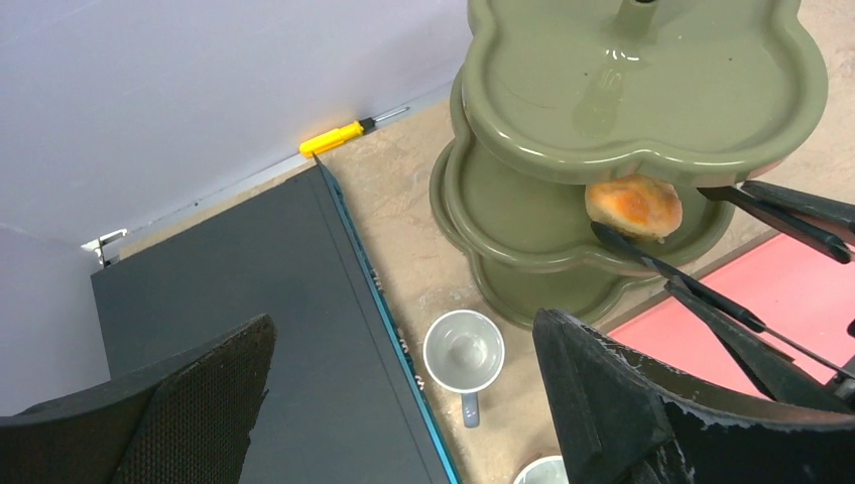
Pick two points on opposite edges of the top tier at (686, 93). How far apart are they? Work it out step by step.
Physical size ≈ 17.9 cm
Edge pixels: (463, 93), (826, 93)
Size in pixels = 826 - 463 = 363 px
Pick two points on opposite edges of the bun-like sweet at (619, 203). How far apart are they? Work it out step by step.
Physical size ≈ 6.3 cm
Edge pixels: (585, 199), (682, 212)
Size in pixels = sqrt((682 - 585)^2 + (212 - 199)^2) = 98 px
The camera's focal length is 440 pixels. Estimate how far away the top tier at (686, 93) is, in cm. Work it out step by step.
Distance from the camera = focal length * physical size / size in pixels = 440 * 17.9 / 363 = 21.7 cm
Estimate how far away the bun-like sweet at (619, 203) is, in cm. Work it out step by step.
Distance from the camera = focal length * physical size / size in pixels = 440 * 6.3 / 98 = 28.3 cm
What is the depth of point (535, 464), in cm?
32.0
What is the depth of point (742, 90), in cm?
22.6
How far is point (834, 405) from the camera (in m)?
0.171
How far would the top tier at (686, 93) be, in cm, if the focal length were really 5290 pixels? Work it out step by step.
Distance from the camera = focal length * physical size / size in pixels = 5290 * 17.9 / 363 = 260.9 cm
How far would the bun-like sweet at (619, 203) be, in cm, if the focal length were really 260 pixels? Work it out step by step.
Distance from the camera = focal length * physical size / size in pixels = 260 * 6.3 / 98 = 16.7 cm
